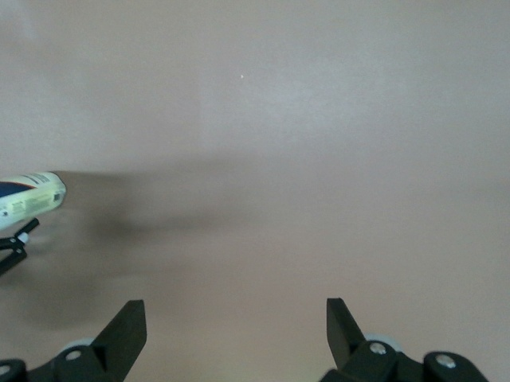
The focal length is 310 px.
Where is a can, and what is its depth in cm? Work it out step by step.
Pixel: (29, 195)
Edge pixels: (26, 174), (34, 216)
Apparent size = √((34 − 26)² + (216 − 174)²) = 43 px
True size ≈ 7.0 cm
Depth = focal length × true size / apparent size = 310 × 7.0 / 43 = 50.5 cm
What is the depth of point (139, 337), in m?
0.14
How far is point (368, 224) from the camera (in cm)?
60.5
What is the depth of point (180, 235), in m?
0.60
